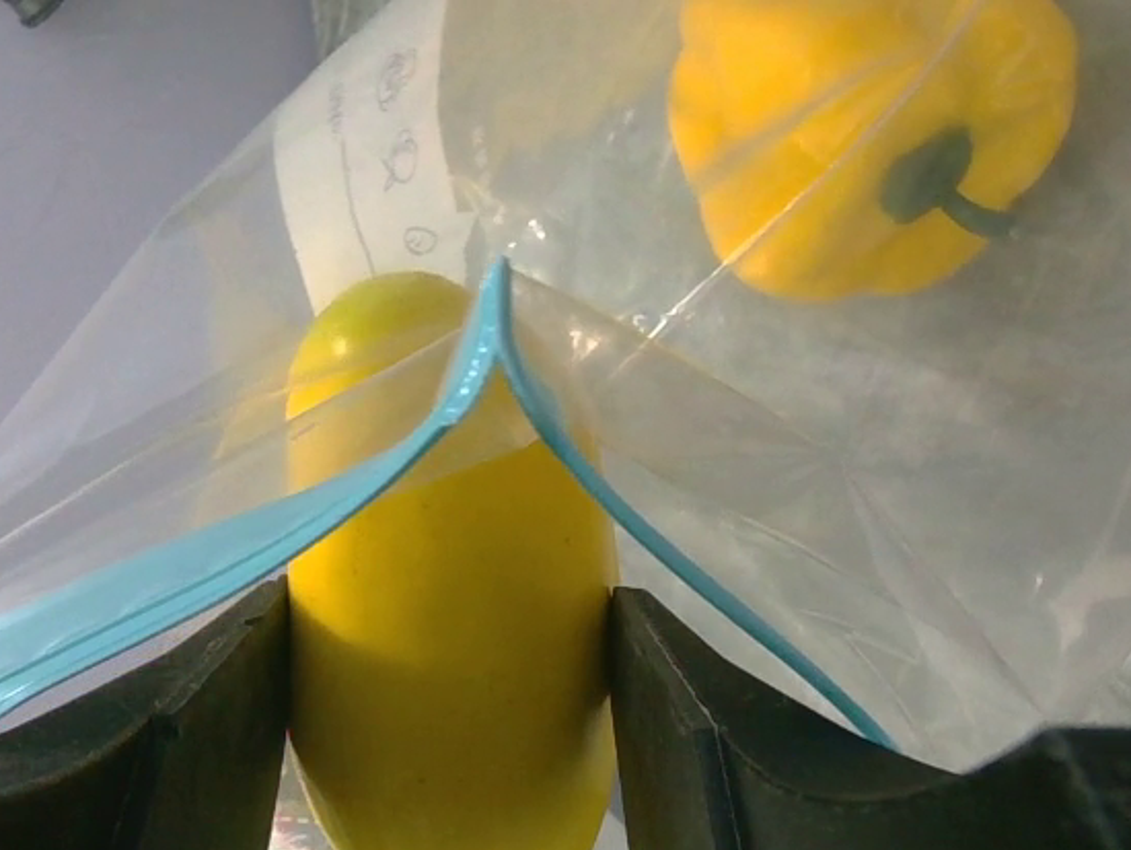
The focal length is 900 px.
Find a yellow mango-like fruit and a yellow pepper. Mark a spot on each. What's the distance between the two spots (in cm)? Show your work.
Yellow mango-like fruit: at (451, 715), depth: about 12.5 cm
Yellow pepper: at (868, 114), depth: about 19.5 cm
Difference in the image plane: about 14.4 cm
Depth difference = 19.5 - 12.5 = 7.0 cm
Total distance = sqrt(difference in the image plane^2 + depth difference^2) = sqrt(14.4^2 + 7.0^2) = 16.0 cm
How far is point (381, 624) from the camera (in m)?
0.124
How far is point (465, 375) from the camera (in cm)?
12.5
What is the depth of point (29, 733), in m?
0.085
